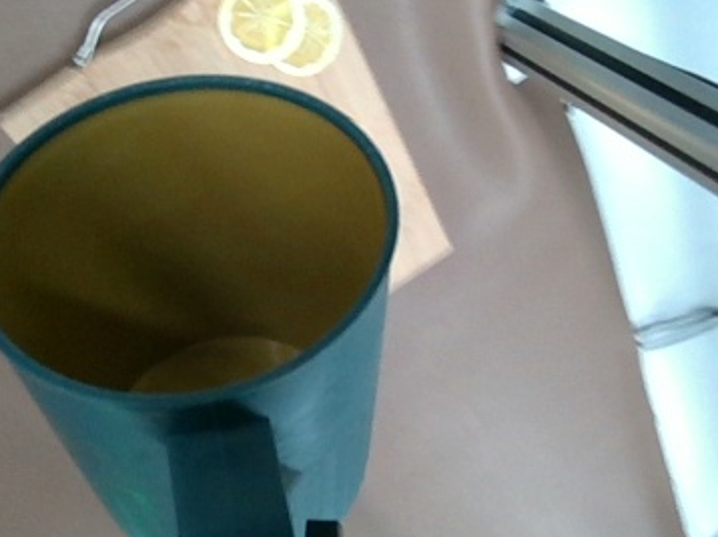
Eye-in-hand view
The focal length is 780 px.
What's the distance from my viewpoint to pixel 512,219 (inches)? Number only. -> 30.2
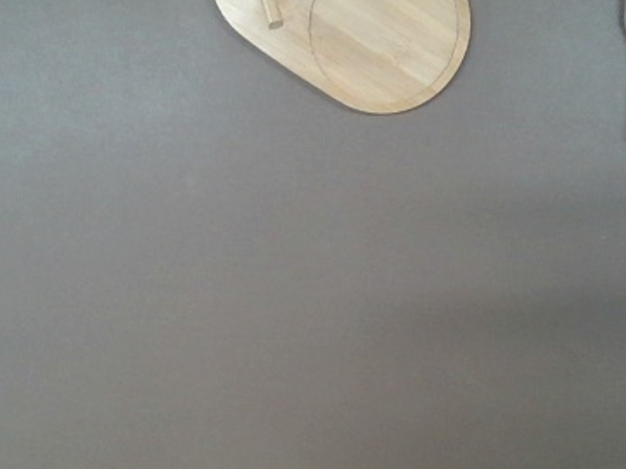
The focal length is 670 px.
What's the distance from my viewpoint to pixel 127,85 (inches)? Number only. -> 22.3
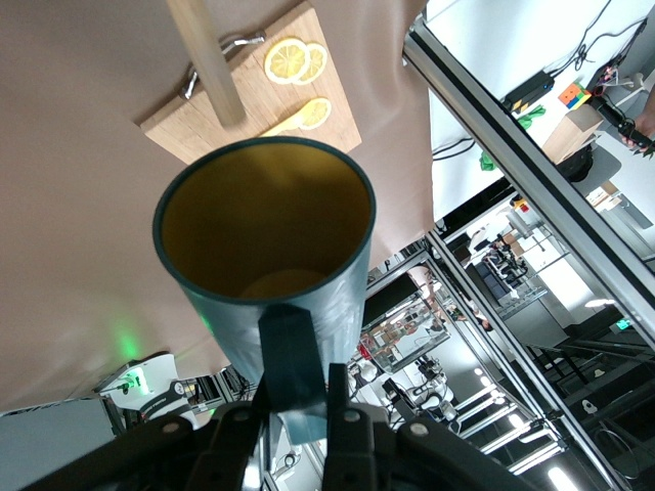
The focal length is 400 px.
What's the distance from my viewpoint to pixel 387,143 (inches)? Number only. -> 32.8
